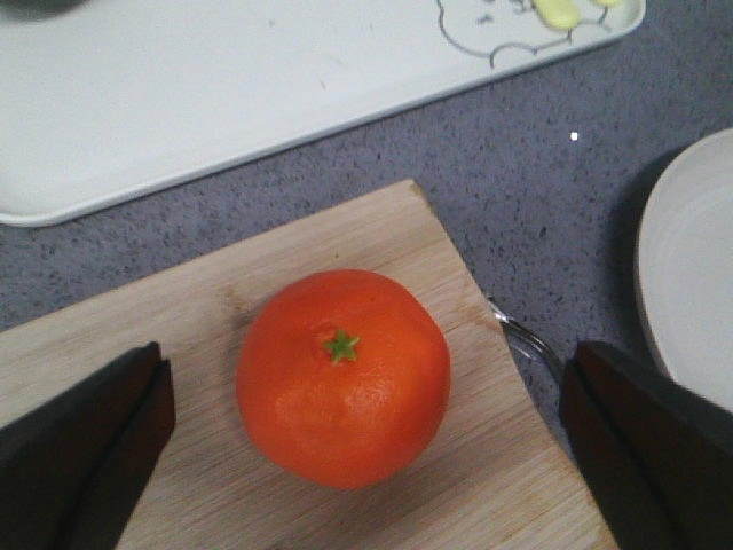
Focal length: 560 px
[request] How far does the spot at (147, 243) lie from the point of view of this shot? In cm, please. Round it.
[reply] 25 cm
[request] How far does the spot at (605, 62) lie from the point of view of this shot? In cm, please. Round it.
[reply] 33 cm
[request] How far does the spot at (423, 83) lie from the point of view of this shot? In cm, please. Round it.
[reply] 30 cm
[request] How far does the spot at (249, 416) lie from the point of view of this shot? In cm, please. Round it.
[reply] 17 cm
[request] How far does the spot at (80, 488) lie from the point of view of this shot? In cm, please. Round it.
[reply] 7 cm
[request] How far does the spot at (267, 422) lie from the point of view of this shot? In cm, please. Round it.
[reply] 17 cm
